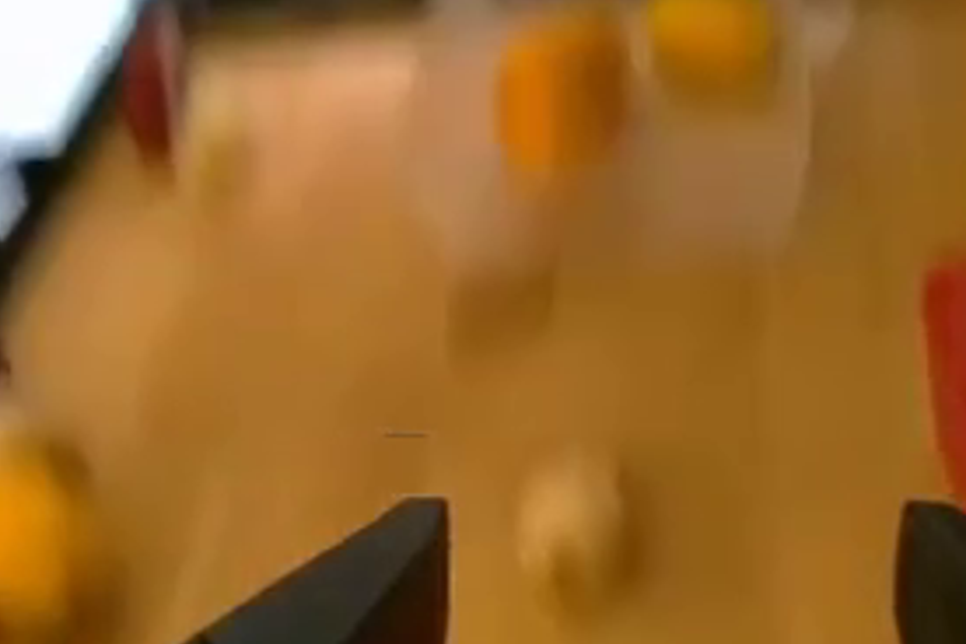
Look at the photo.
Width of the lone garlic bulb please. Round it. About 4 centimeters.
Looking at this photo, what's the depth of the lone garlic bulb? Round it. About 39 centimeters.
